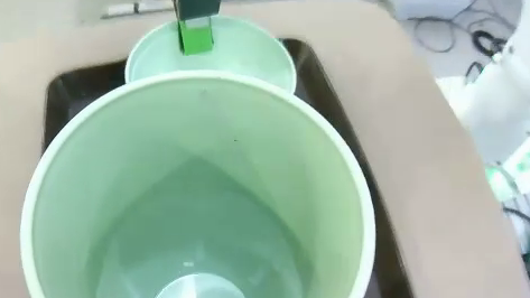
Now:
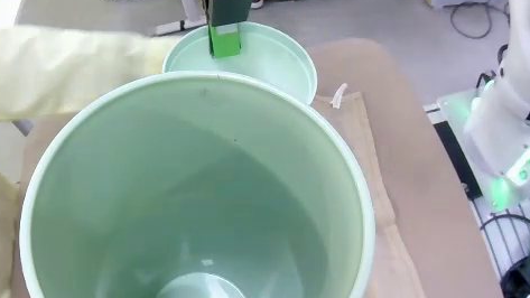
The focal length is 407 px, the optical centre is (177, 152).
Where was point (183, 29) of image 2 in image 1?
[137, 12]
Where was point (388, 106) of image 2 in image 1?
[394, 69]
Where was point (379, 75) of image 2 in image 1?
[381, 37]
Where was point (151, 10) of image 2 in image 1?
out of view
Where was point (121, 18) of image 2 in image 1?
out of view
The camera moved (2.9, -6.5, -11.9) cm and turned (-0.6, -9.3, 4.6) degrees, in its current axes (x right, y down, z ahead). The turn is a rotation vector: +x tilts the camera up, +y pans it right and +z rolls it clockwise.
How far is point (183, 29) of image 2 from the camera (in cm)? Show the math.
In image 1: (137, 12)
Lens distortion: too large to triangulate
Depth ≈ 200.4 cm
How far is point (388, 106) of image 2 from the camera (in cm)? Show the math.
In image 1: (394, 69)
Lens distortion: too large to triangulate
Depth ≈ 50.6 cm
